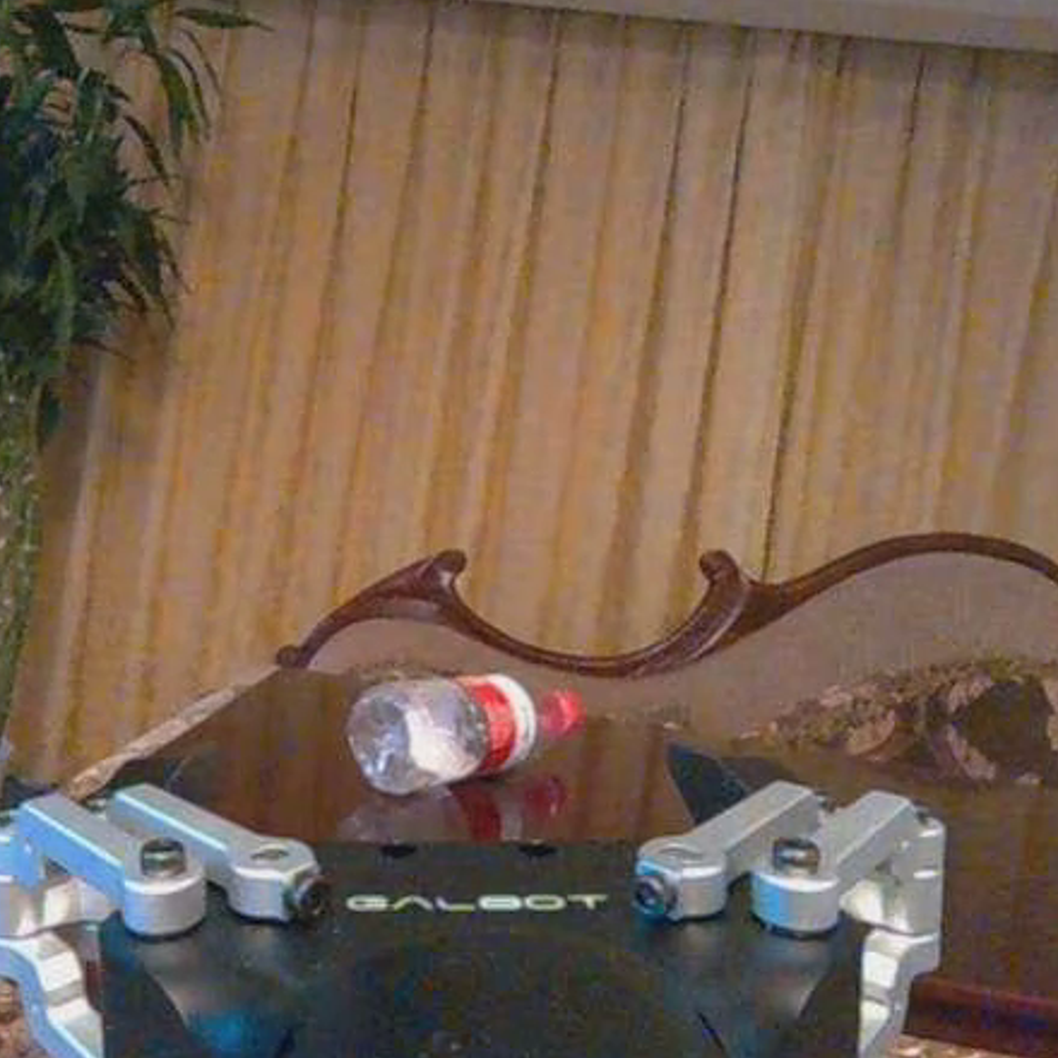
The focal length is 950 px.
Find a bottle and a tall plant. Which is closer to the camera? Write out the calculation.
Bottle: at (434, 732), depth: about 54.5 cm
Tall plant: at (1, 179), depth: about 182.2 cm
Comparison: 54.5 < 182.2
Closer to the camera: bottle
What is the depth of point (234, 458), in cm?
257.9
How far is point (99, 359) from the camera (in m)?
2.566
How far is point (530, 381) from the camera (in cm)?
249.4
